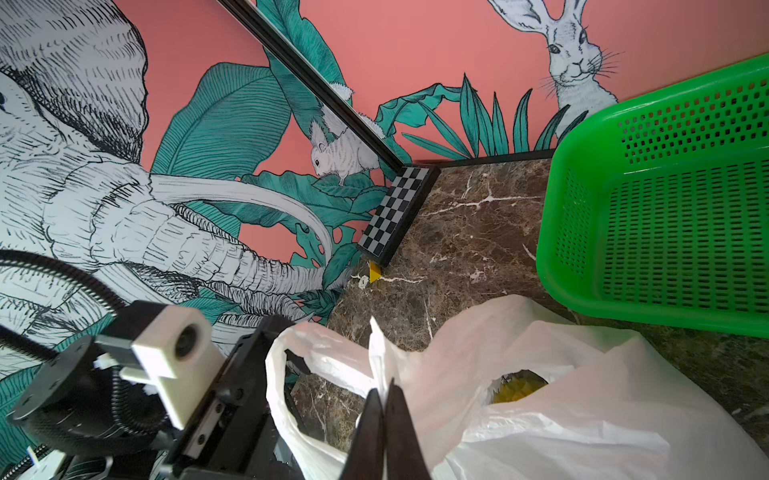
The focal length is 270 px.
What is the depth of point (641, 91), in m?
0.377
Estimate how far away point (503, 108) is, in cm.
51.2
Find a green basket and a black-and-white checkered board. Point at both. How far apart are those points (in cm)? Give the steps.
Green basket: pixel (653, 251), depth ≈ 33.5 cm
Black-and-white checkered board: pixel (412, 184), depth ≈ 73.2 cm
Gap across the image ≈ 30.0 cm
Depth gap = 73.2 − 33.5 = 39.7 cm
Distance = √(gap across the image² + depth gap²) = √(30.0² + 39.7²) = 49.8 cm
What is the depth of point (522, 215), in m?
0.491
